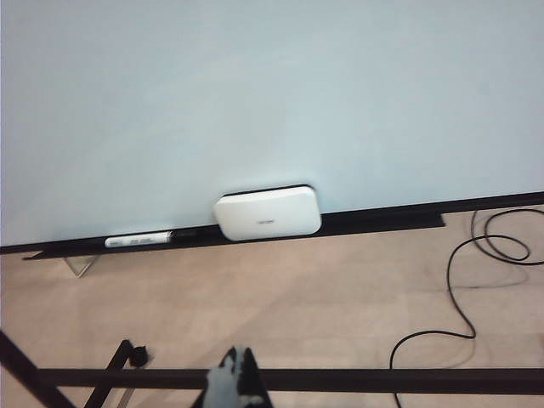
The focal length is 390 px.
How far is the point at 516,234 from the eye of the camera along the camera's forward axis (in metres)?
1.265

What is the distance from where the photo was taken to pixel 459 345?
101.1cm

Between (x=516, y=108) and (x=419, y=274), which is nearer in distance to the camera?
(x=516, y=108)

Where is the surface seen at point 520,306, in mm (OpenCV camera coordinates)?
(661, 281, 1053)

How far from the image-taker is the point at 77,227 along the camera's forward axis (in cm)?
58.8

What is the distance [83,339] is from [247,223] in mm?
1268

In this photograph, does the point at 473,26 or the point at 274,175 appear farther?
the point at 274,175

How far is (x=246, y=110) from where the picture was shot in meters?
0.422

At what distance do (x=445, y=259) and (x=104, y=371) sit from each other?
103.0 centimetres

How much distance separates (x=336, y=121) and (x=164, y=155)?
21.5 cm

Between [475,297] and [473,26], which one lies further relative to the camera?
[475,297]

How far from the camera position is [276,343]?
118.0 centimetres

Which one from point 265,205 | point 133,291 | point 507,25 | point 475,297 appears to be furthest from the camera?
point 133,291

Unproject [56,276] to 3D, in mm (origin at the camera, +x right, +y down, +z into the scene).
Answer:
(-1048, 352, 1848)

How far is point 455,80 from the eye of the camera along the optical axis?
14.36 inches

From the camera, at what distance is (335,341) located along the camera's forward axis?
1127 millimetres

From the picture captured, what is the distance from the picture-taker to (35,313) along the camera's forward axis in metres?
1.655

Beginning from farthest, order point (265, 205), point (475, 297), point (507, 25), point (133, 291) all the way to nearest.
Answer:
point (133, 291), point (475, 297), point (265, 205), point (507, 25)

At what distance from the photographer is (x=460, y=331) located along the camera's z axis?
1.044 meters

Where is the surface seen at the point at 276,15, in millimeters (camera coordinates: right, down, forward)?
(0, -174, 361)

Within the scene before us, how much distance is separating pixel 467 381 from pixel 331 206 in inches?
15.54

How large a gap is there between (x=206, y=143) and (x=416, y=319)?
90.9 centimetres

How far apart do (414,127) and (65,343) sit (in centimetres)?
152.5
